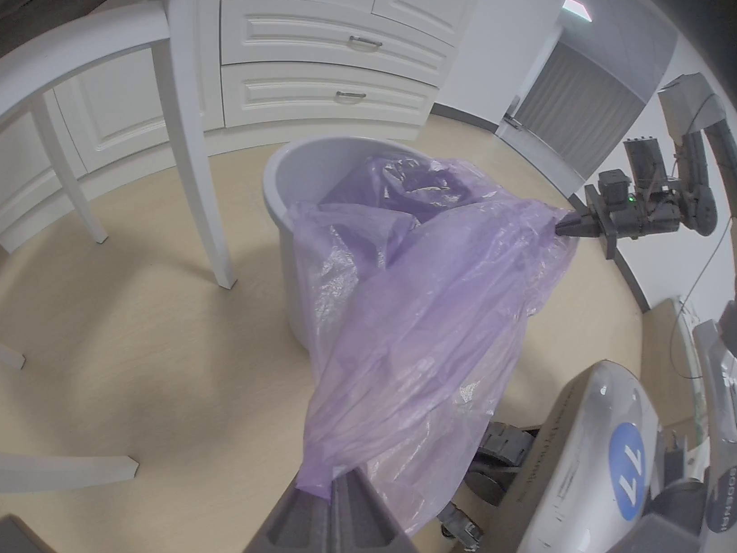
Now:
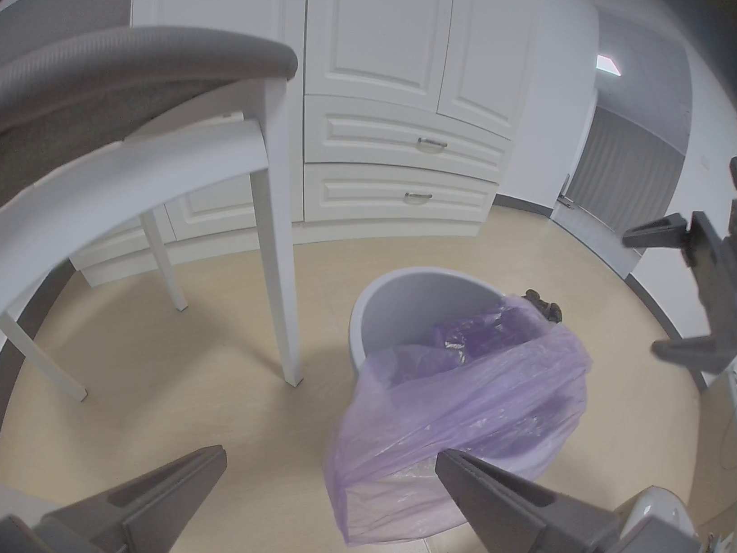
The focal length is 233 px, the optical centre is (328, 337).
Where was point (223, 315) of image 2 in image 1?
[146, 236]
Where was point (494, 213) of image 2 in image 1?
[435, 121]
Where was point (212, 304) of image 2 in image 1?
[133, 227]
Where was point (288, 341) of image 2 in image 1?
[210, 229]
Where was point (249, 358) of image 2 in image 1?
[178, 270]
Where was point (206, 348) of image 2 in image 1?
[132, 272]
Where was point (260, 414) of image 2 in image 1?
[197, 322]
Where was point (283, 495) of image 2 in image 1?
[233, 398]
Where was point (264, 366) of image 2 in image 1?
[195, 275]
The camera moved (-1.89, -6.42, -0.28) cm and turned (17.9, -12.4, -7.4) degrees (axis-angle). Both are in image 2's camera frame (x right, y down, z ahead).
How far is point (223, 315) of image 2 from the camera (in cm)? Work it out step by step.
In image 1: (146, 236)
Lens distortion: too large to triangulate
Depth by eye ≈ 53.0 cm
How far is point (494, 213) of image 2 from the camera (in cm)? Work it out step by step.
In image 1: (435, 121)
Lens distortion: too large to triangulate
Depth by eye ≈ 123.7 cm
